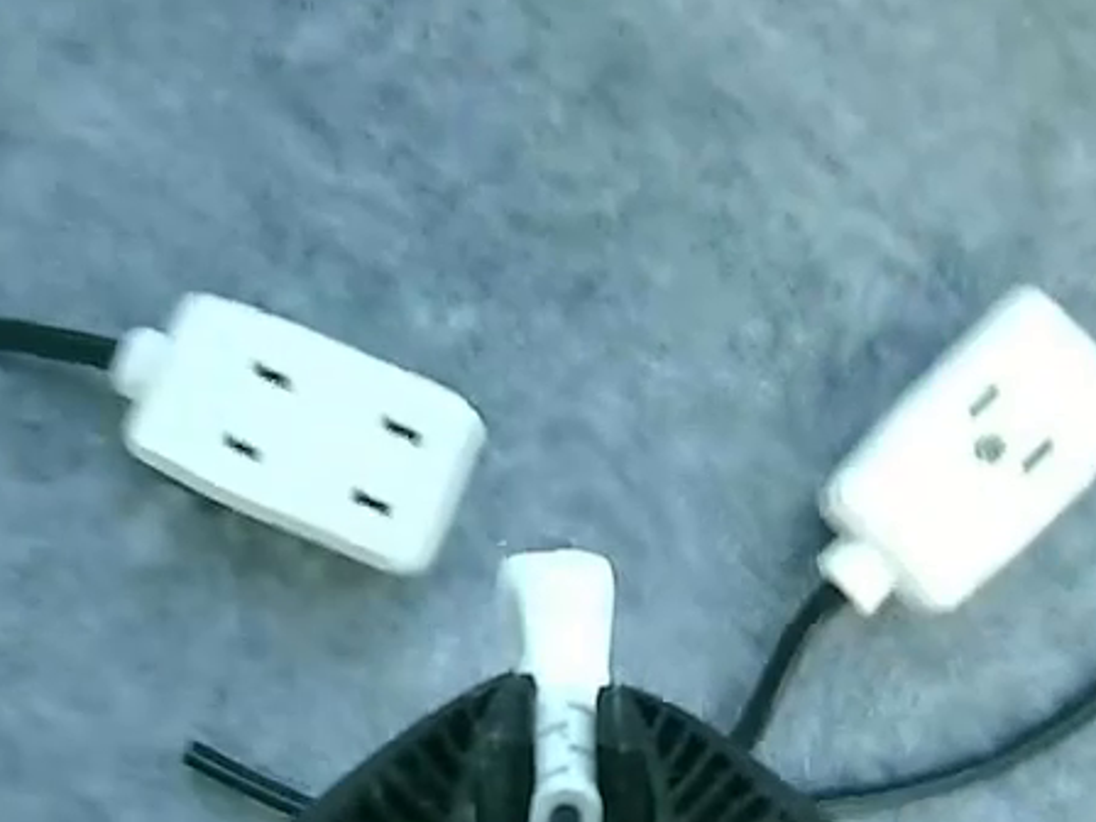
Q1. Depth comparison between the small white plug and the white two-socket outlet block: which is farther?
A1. white two-socket outlet block

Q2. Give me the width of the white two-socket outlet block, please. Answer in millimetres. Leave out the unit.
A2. 30

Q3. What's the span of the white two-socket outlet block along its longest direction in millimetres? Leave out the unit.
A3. 59

